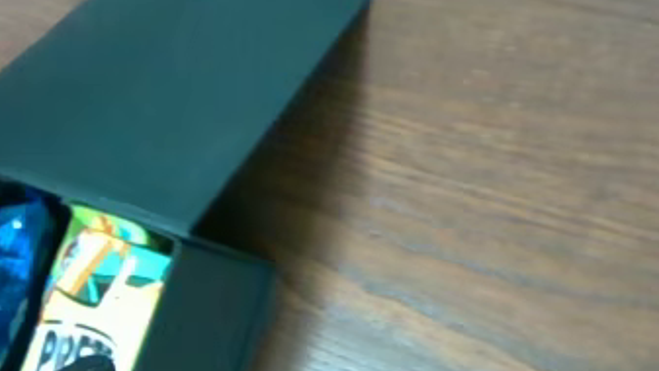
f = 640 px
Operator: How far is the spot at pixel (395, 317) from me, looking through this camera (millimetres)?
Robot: Roughly 316 millimetres
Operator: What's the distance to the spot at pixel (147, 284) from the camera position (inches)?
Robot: Roughly 11.9 inches
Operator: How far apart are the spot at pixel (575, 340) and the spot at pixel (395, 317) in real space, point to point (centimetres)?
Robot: Roughly 8.7 centimetres
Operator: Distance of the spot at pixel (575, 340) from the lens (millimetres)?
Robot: Roughly 276 millimetres
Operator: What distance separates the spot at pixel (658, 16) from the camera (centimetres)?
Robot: Roughly 29.6 centimetres
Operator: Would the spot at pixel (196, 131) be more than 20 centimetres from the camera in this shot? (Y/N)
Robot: Y
